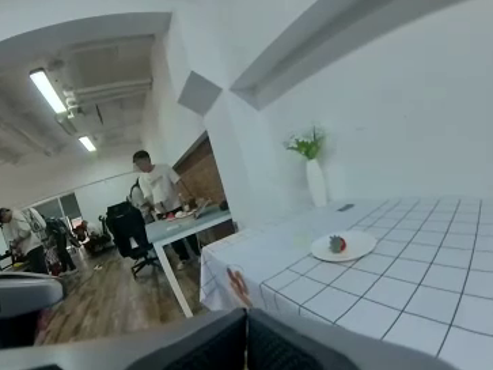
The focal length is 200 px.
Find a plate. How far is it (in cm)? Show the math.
Position in the image: (360, 244)
Opposite edges: (311, 246), (374, 246)
Size in the image = 374 - 311 = 63 px
Actual size: about 14.5 cm
Depth = focal length * actual size / size in the image = 200 * 14.5 / 63 = 46.0 cm
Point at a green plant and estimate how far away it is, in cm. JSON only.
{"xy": [306, 144], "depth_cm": 79.9}
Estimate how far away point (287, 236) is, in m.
0.641
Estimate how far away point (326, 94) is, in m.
0.762
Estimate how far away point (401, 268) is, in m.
0.309
